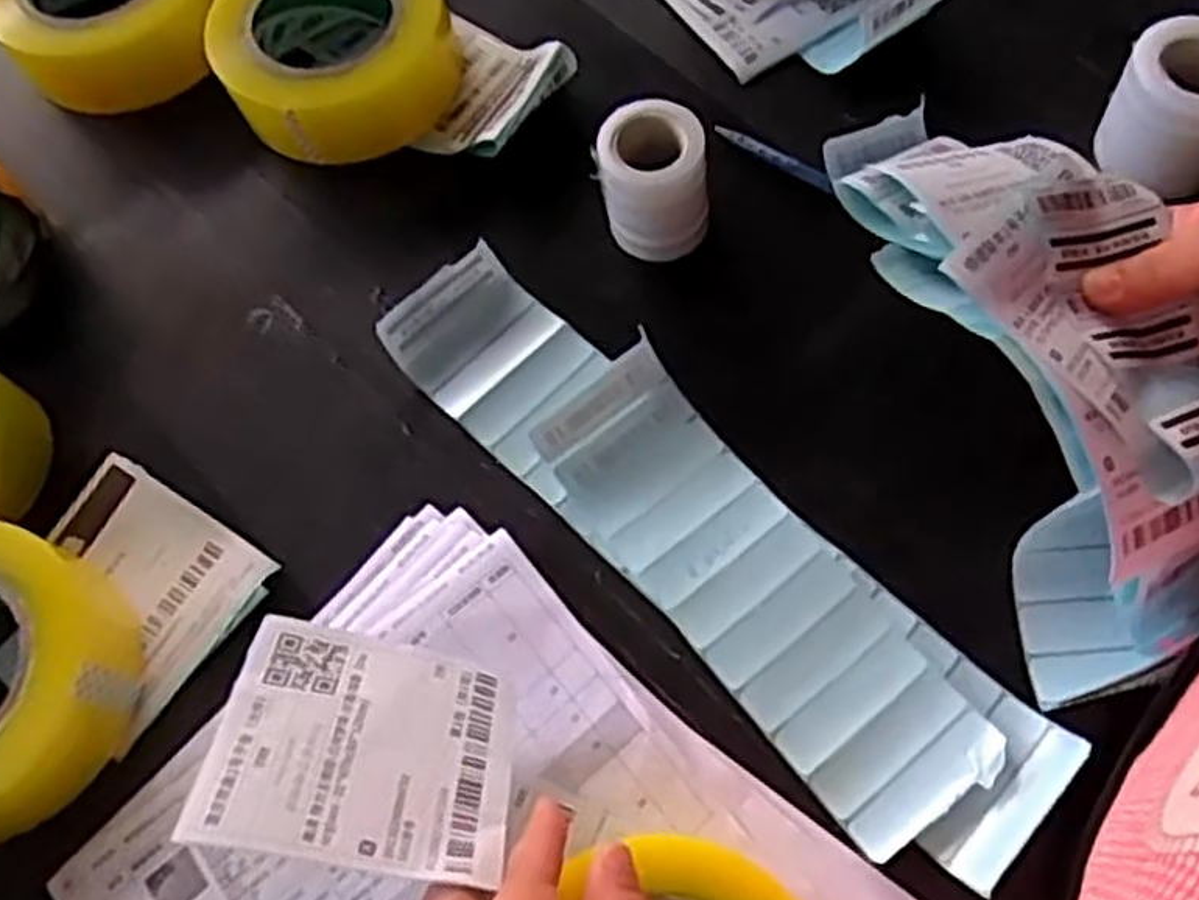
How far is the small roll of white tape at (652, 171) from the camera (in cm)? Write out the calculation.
Edges: (654, 98), (654, 264)
Real size ≈ 8.0 cm
Size in pixels = 264 - 98 = 166 px
Focal length ≈ 1060 px
Depth = focal length × real size / size in pixels = 1060 × 8.0 / 166 = 51.1 cm
